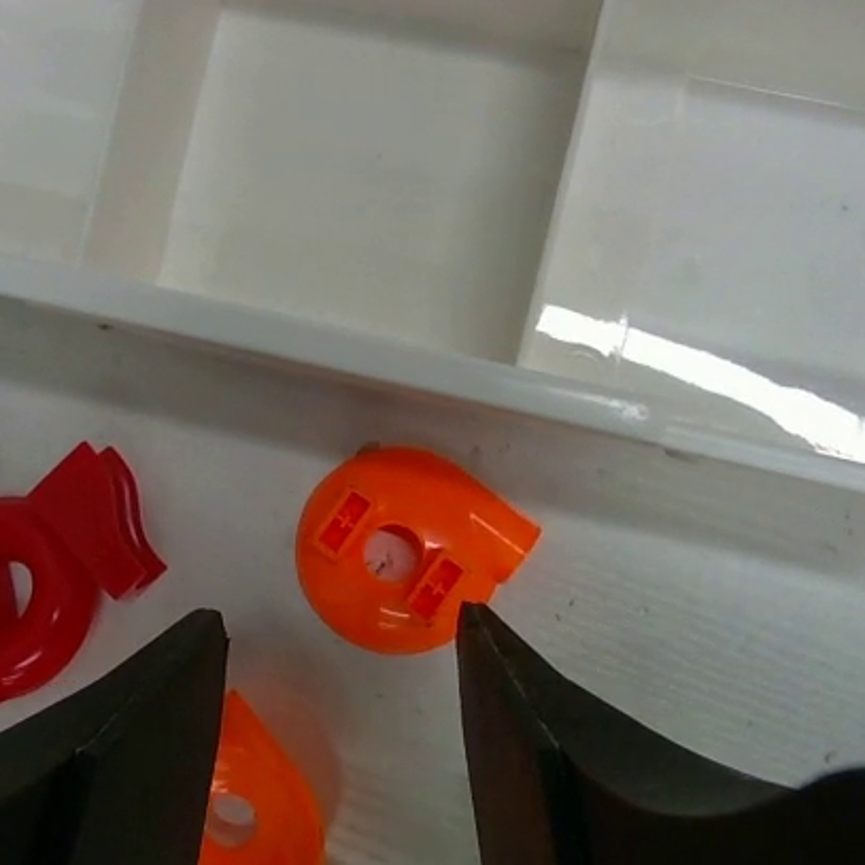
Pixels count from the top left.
Question: Is the round orange lego at (x=409, y=553) left or right of the robot hand? Answer in a sentence.
Answer: From the hand's current position, the round orange lego at (x=409, y=553) is to the right.

Question: Is the gripper going to be short of the round orange lego at (x=409, y=553) even after moving 20 millimetres in the direction it points? Reply YES or NO.
Answer: YES

Question: how far left-right is the white tray at (x=324, y=351) relative to the hand
Answer in a sentence.
Answer: The side-to-side move that centers the gripper on the white tray at (x=324, y=351) is 2 millimetres to the left.

